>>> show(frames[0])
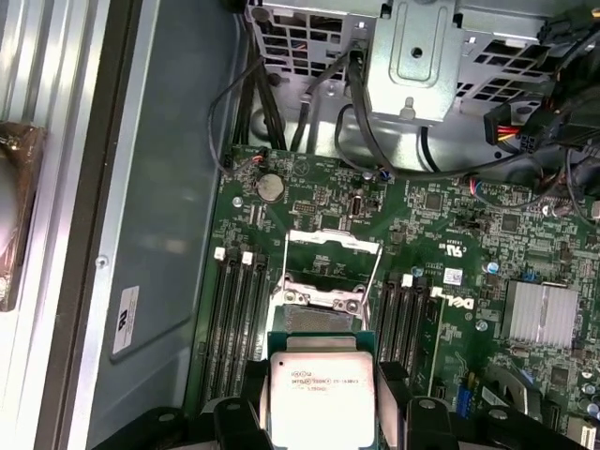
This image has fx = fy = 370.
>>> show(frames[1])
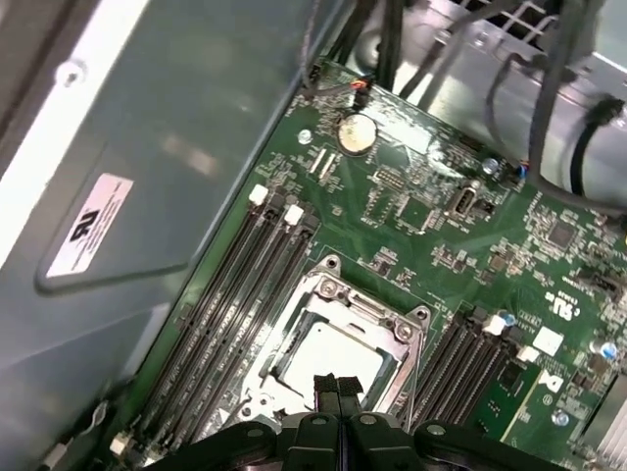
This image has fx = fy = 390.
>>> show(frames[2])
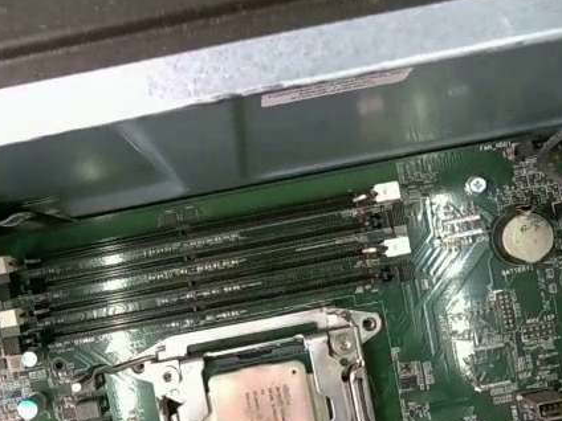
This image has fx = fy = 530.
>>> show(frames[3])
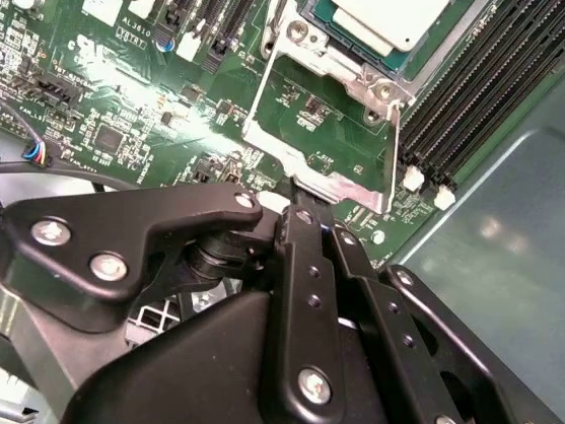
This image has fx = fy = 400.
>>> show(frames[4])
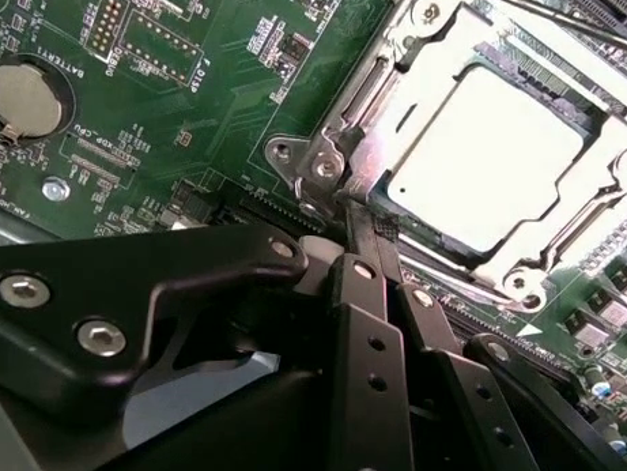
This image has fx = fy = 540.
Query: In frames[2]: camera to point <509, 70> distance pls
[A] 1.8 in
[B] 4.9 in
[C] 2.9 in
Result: [B]
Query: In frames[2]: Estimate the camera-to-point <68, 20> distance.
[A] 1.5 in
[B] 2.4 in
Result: [B]
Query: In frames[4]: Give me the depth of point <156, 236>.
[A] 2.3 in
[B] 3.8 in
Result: [B]
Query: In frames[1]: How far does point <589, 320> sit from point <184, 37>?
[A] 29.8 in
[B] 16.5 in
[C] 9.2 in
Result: [C]
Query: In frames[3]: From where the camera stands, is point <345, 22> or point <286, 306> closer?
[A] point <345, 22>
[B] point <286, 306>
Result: [B]
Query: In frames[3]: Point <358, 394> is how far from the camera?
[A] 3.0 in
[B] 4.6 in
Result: [A]
